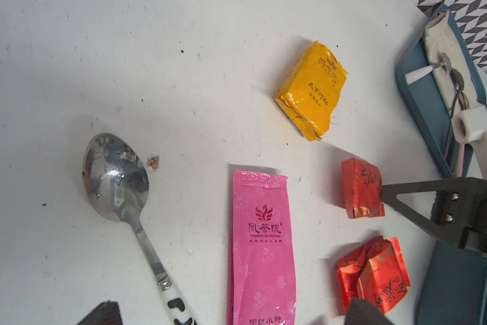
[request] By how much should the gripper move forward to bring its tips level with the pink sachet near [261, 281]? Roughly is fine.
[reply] 0.08 m
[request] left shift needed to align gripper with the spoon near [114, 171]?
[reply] Yes
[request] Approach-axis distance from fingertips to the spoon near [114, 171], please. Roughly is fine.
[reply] 0.07 m
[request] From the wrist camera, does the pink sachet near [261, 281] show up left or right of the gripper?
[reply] Right
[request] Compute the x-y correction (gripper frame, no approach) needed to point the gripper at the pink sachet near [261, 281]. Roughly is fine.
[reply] Right 0.04 m / down 0.09 m
